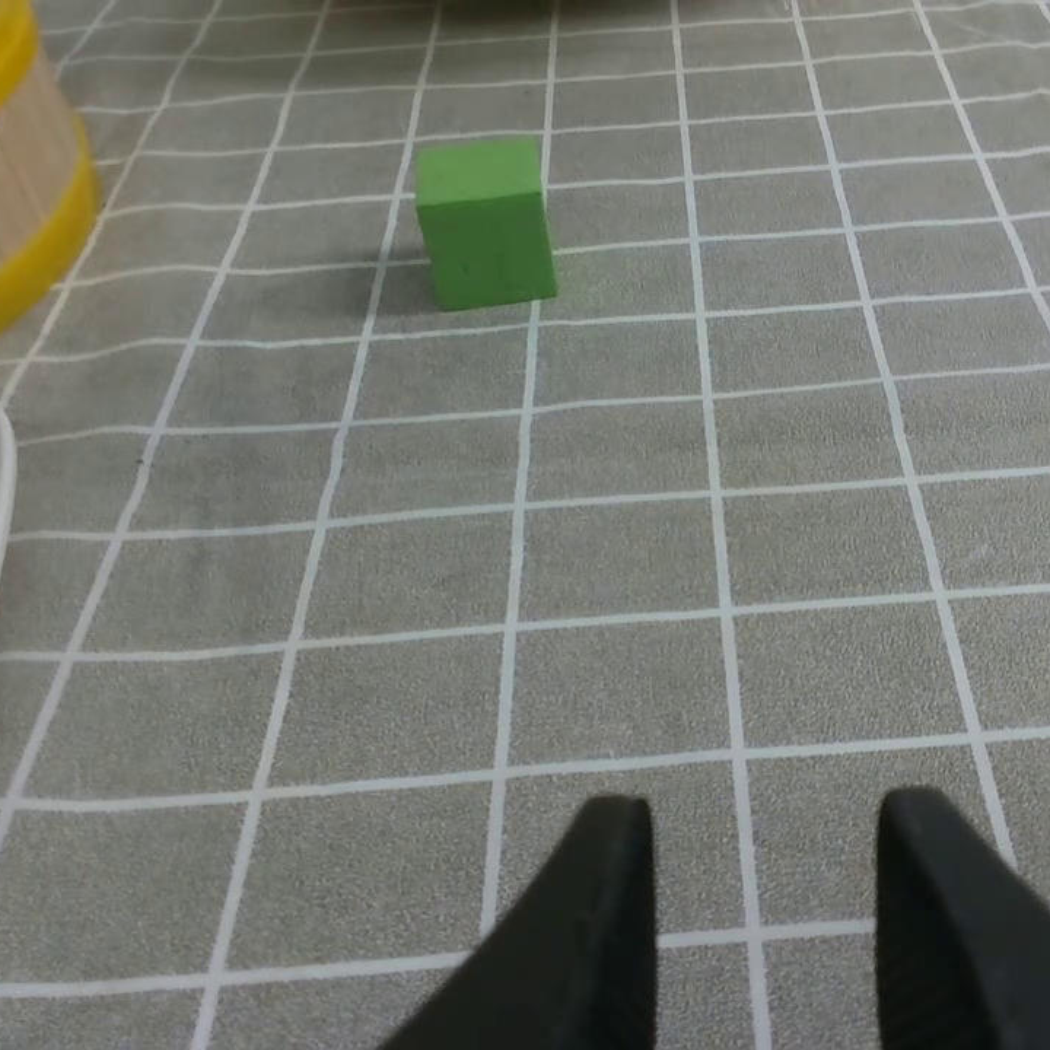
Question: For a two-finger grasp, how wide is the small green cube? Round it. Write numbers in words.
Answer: three centimetres

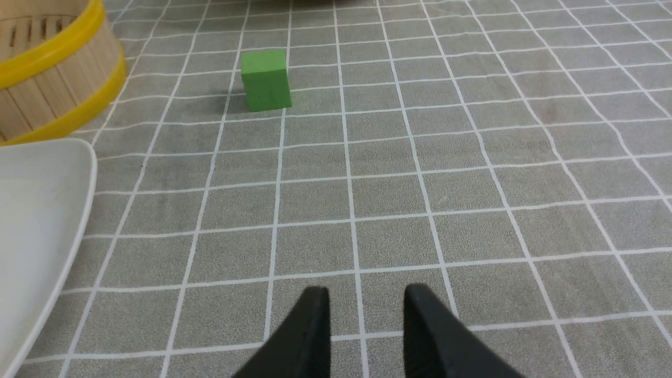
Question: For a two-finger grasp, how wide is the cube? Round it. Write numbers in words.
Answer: three centimetres

